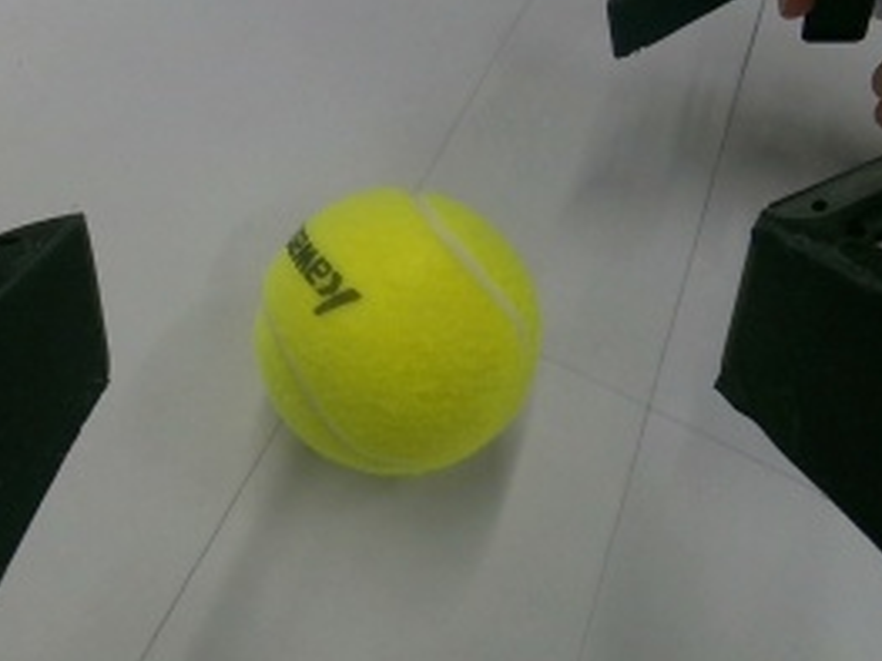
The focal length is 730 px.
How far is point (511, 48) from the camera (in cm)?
29.3
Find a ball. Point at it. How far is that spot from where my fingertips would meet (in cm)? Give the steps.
Where the fingertips would meet: pixel (401, 284), depth ≈ 10.8 cm
Ball: pixel (400, 330), depth ≈ 14.4 cm
Ahead = object depth - fingertip depth = 14.4 - 10.8 = 3.6 cm
Right of the fingertips ≈ 0.2 cm
Down from the fingertips ≈ 0.7 cm
Straight-line distance = sqrt(ahead^2 + right^2 + down^2) = sqrt(3.6^2 + 0.2^2 + 0.7^2) = 3.7 cm
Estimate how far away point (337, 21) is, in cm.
28.3
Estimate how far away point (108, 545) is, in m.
0.170
